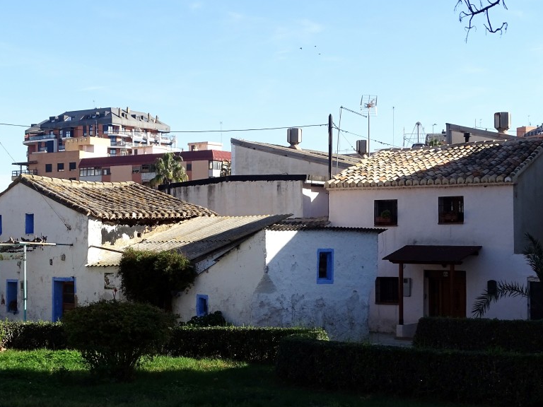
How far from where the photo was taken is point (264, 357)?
63.1 ft

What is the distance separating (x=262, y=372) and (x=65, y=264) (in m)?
11.6

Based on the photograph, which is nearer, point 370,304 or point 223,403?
point 223,403

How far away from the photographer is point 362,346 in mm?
15070

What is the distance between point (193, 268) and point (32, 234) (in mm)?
7831

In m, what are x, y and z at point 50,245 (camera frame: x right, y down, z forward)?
(-7.13, 1.36, 27.05)

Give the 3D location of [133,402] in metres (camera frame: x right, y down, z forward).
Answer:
(-2.26, 3.28, 13.83)

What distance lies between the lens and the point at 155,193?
104 ft

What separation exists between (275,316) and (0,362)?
748 cm

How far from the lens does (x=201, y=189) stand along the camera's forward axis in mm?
37334

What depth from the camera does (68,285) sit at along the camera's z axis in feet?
89.2

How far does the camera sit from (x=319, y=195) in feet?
116

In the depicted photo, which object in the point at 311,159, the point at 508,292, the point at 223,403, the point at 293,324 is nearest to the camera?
the point at 223,403

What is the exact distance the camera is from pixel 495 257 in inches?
1141

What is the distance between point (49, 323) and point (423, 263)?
13388 millimetres

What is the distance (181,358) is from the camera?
63.4ft

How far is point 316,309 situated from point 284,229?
95.7 inches

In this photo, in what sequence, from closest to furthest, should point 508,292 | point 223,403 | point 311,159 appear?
point 223,403
point 508,292
point 311,159

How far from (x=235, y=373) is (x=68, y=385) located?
3416mm

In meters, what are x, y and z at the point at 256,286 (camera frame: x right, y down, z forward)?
(-0.41, 2.23, 22.67)

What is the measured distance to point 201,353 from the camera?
20045 millimetres

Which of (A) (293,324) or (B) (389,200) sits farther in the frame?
(B) (389,200)
